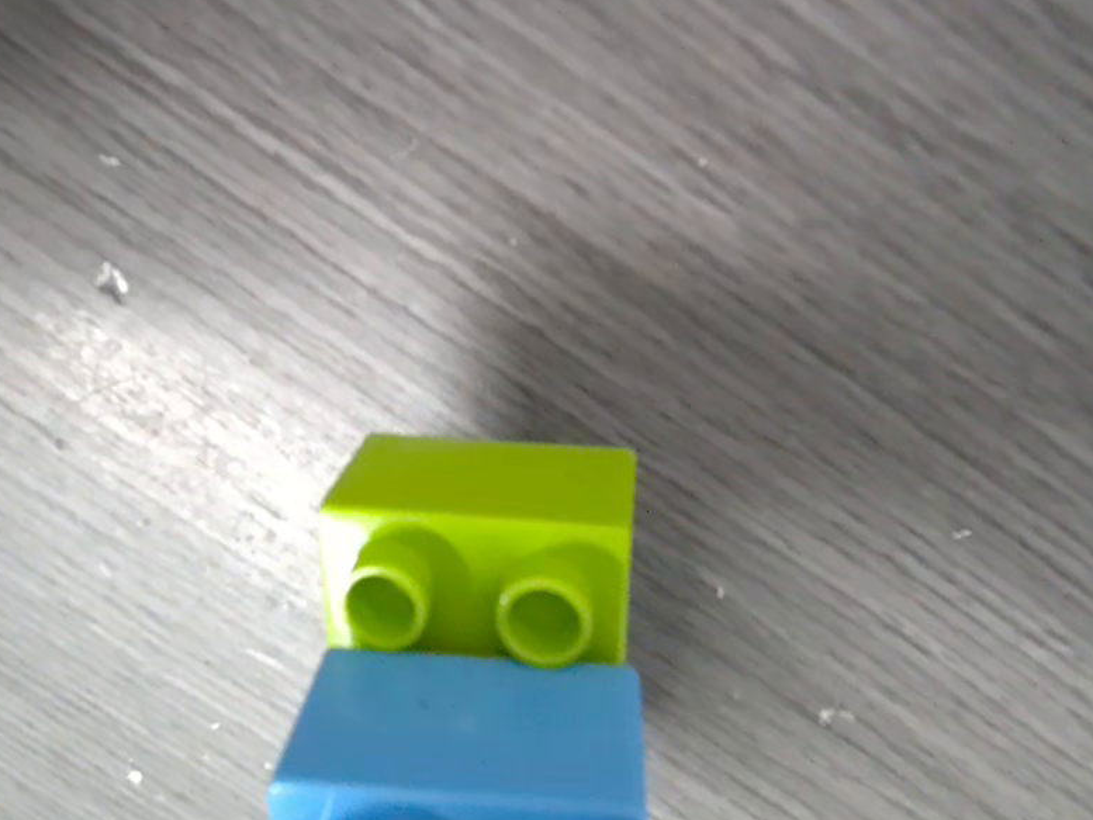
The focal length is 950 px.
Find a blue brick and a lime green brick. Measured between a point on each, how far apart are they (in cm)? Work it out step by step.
Blue brick: pixel (464, 774), depth ≈ 7.6 cm
Lime green brick: pixel (474, 540), depth ≈ 8.6 cm
Difference in the image plane ≈ 1.6 cm
Depth difference = 8.6 - 7.6 = 1.0 cm
Total distance = √(difference in the image plane² + depth difference²) = √(1.6² + 1.0²) = 1.9 cm
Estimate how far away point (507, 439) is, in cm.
13.0
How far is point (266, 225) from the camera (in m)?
0.125
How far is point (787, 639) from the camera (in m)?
0.133
